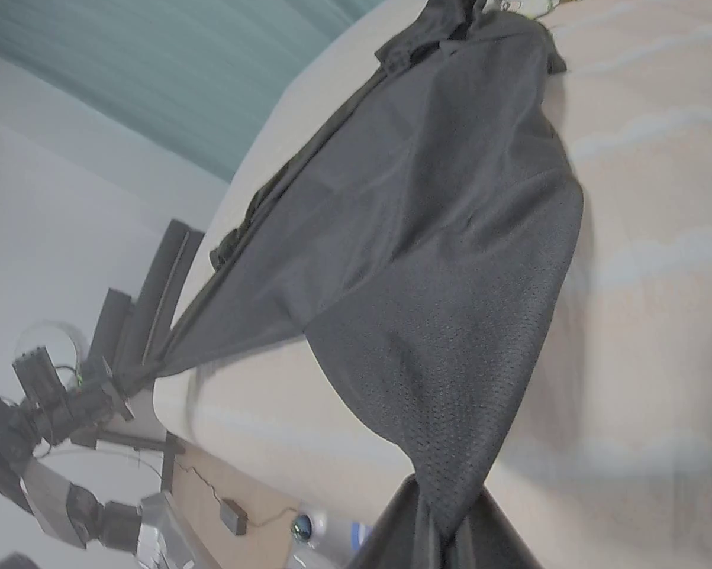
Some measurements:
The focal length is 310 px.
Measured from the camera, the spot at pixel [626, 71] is 12.0 cm away.
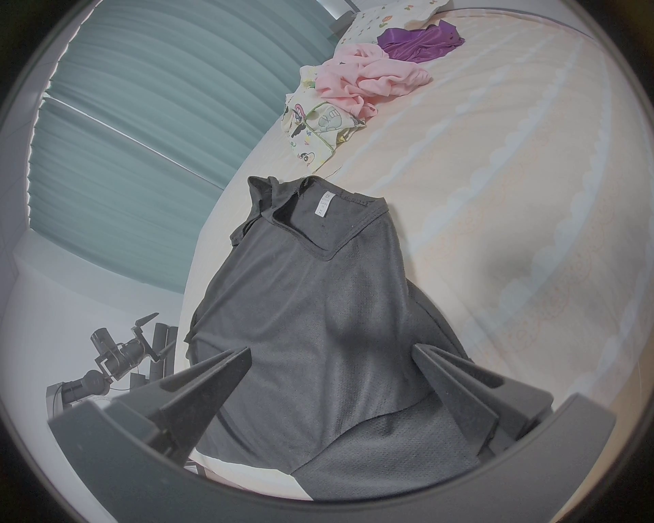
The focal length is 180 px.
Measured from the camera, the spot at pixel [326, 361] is 13.3 cm away.
